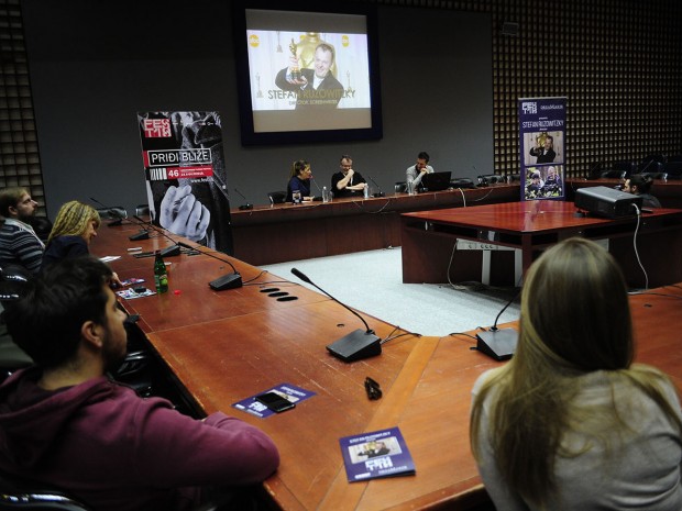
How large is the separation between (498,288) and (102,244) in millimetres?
3263

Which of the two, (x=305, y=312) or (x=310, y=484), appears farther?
(x=305, y=312)

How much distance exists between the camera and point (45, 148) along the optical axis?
7.01m

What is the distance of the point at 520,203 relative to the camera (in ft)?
18.2

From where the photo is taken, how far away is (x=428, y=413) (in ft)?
4.62

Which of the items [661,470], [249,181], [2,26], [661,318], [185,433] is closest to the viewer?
[661,470]

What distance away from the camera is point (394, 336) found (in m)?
2.01

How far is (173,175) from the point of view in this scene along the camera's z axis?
5325 millimetres

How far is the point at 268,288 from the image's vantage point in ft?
9.46

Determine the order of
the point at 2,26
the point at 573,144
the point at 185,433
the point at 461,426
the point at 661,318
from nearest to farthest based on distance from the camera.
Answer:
the point at 185,433 < the point at 461,426 < the point at 661,318 < the point at 2,26 < the point at 573,144

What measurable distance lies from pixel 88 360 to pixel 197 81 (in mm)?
7063

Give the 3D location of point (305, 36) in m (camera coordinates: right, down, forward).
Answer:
(-0.49, -3.02, 8.09)

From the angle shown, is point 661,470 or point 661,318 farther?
point 661,318

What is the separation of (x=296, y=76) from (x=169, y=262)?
16.8 ft

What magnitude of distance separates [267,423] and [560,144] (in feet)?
20.1

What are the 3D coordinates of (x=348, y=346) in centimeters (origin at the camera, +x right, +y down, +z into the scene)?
(2, 29, 184)

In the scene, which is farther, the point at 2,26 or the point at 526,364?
the point at 2,26

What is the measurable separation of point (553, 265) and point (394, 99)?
8.43m

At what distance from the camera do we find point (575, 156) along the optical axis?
1065 centimetres

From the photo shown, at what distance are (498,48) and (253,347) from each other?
9033 millimetres

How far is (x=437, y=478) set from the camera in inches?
44.4

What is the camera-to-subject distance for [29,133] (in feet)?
22.7

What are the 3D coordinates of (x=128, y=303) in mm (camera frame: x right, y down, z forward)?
(-978, 223, 2703)
